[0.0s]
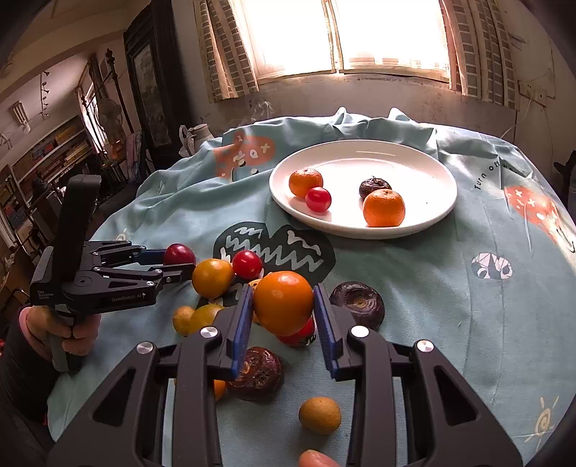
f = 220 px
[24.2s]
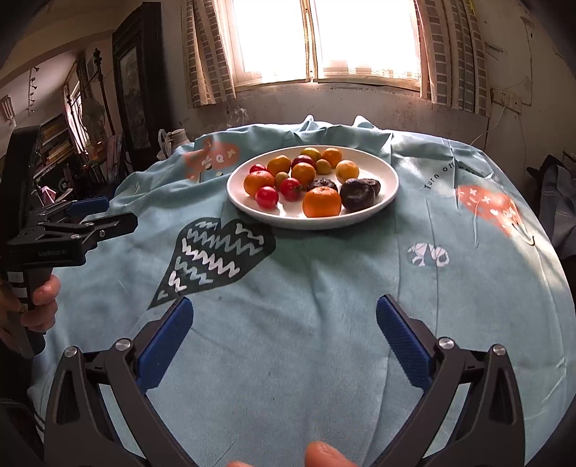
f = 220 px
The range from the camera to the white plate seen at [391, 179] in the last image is 29.4 cm.
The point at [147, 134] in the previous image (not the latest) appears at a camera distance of 149.6 cm.
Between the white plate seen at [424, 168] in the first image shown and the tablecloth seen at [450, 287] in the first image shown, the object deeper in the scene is the white plate.
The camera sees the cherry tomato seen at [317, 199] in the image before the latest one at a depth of 24.7 cm.
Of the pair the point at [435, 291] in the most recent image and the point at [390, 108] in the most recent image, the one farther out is the point at [390, 108] in the most recent image.
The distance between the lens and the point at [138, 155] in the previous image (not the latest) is 151.2 cm.
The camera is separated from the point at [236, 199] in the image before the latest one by 33.6 cm.
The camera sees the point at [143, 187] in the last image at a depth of 39.7 cm.
